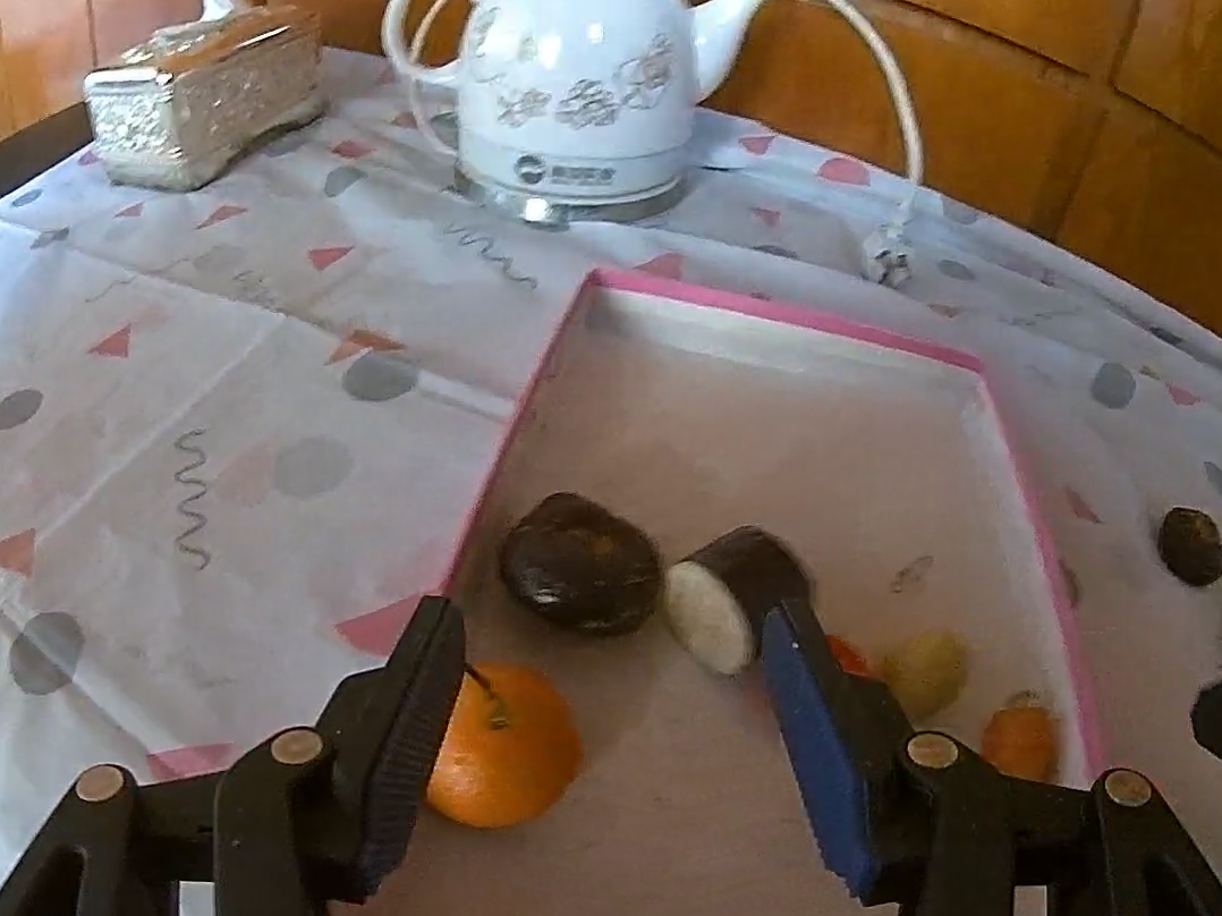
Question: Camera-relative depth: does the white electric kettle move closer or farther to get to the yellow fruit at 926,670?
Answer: closer

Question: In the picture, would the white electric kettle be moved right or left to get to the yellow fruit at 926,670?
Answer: right

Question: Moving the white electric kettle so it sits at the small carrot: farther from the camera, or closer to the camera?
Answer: closer

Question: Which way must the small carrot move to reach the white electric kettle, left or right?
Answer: left

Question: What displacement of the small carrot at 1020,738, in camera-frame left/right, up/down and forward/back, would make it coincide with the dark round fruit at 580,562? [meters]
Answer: 0.127 m left, 0.054 m up, 0.023 m forward

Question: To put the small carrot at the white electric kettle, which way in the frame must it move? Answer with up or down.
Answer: up

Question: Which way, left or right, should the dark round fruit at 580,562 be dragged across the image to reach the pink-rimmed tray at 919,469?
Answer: right

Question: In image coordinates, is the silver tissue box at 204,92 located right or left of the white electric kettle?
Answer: left

